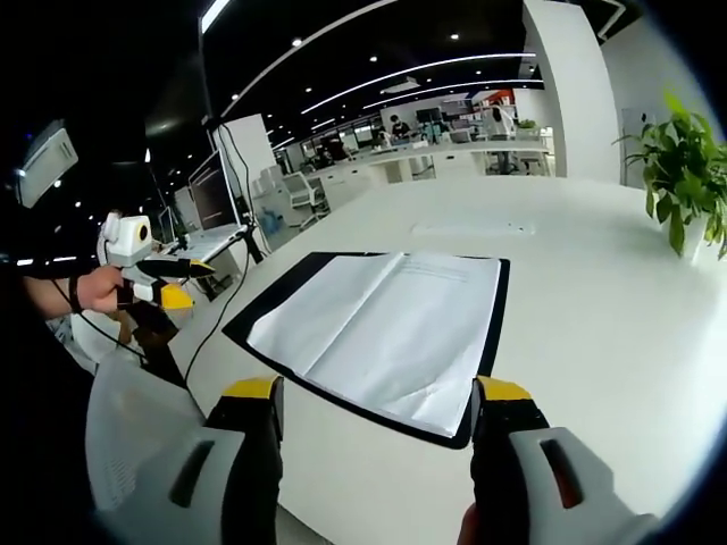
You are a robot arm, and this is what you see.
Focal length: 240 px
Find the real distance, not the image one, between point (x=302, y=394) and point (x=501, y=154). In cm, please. 470.8 centimetres
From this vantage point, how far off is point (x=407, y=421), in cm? 19.3 centimetres
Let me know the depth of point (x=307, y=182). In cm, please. 301.9 centimetres
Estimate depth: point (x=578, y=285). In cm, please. 26.5 centimetres
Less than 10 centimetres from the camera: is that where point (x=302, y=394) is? no
